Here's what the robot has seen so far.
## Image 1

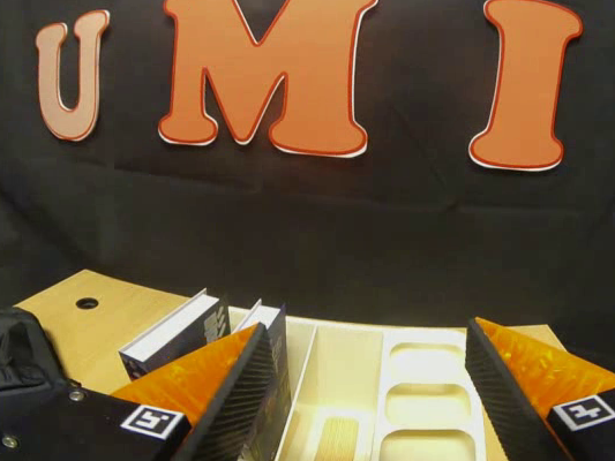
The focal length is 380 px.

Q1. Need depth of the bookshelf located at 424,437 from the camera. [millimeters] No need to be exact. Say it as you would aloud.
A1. Two hundred eighty-six millimetres

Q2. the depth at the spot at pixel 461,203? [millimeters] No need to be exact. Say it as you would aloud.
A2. Five hundred forty-four millimetres

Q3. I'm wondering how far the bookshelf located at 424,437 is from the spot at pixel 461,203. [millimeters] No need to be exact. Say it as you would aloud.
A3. Three hundred ninety-nine millimetres

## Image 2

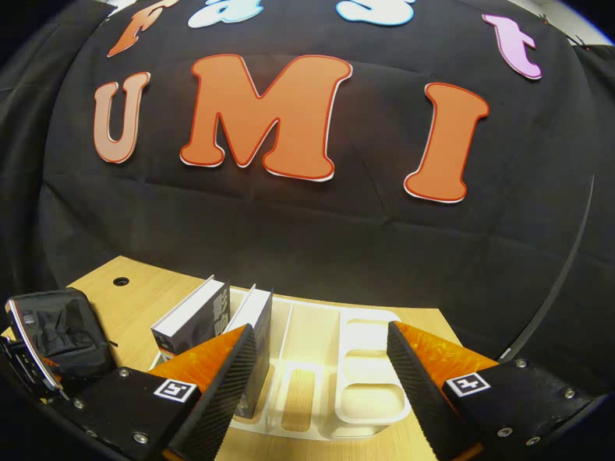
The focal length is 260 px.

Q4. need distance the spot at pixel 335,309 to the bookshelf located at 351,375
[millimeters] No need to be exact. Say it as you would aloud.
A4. One hundred thirty-nine millimetres

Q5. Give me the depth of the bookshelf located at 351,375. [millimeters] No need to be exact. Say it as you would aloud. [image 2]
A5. Two hundred seventy-nine millimetres

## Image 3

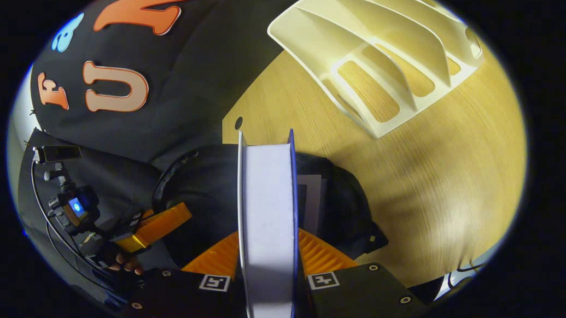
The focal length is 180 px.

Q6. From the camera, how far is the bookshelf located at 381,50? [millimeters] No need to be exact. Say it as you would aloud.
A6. Two hundred forty-two millimetres

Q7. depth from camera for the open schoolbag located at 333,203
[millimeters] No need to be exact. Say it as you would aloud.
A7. Two hundred sixty-five millimetres

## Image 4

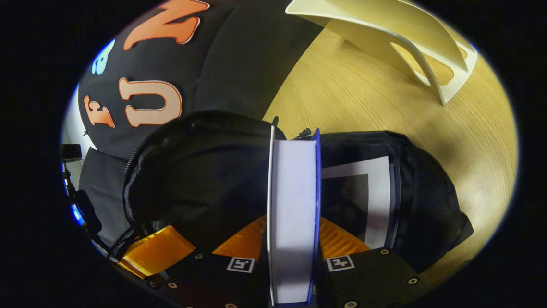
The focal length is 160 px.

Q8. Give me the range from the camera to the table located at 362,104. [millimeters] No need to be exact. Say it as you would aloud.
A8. Two hundred seventeen millimetres

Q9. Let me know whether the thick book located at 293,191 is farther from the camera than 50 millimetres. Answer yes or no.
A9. Yes

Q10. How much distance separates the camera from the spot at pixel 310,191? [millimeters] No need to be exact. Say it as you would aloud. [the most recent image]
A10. One hundred seven millimetres

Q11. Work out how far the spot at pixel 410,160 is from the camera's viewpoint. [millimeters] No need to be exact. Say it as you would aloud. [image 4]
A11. One hundred twenty-three millimetres

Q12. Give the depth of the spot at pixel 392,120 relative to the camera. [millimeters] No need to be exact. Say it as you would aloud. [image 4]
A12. One hundred sixty-five millimetres

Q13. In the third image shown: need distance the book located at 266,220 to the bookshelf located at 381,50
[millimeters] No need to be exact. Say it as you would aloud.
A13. Three hundred eighty-two millimetres

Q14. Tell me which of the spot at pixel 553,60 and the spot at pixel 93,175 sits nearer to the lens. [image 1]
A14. The spot at pixel 553,60

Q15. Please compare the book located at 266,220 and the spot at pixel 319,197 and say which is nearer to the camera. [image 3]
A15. The book located at 266,220

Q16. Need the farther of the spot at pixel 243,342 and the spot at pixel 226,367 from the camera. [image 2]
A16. The spot at pixel 243,342

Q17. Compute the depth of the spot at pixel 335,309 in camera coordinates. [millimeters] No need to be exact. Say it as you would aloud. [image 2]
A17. Three hundred ninety-nine millimetres

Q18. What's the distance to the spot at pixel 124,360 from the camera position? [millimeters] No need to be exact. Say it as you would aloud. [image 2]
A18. Three hundred forty-one millimetres

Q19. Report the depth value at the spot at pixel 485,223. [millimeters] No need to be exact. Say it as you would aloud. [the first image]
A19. Five hundred fifty-two millimetres

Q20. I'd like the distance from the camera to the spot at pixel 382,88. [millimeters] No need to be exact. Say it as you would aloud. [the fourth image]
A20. One hundred seventy-seven millimetres

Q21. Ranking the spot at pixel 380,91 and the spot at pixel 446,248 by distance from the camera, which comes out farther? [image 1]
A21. The spot at pixel 446,248

